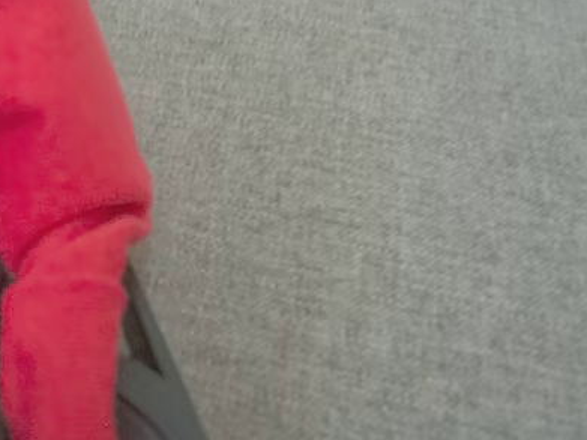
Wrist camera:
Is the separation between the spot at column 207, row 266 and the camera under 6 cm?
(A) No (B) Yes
(A) No
